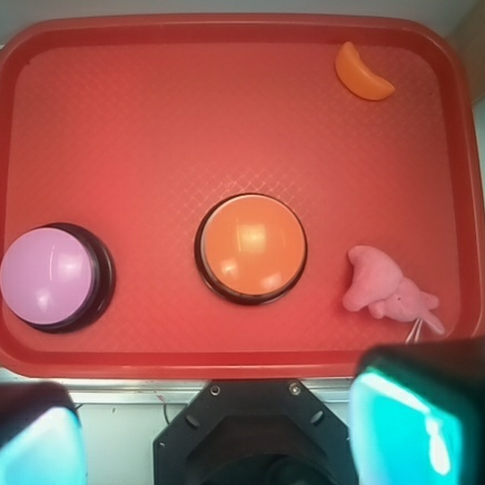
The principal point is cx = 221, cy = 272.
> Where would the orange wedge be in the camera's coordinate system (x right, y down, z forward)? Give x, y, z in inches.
(4.8, -6.7, 11.9)
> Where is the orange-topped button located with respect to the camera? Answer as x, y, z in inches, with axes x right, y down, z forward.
(0.9, -0.7, 10.3)
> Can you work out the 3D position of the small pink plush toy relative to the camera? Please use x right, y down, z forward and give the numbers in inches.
(5.1, 0.5, 11.1)
